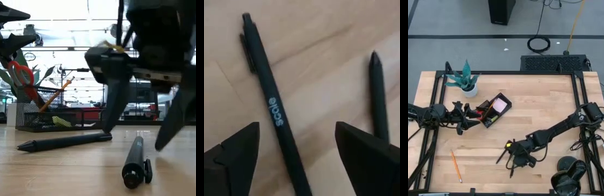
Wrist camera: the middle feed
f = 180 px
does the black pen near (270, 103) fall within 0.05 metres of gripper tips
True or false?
true

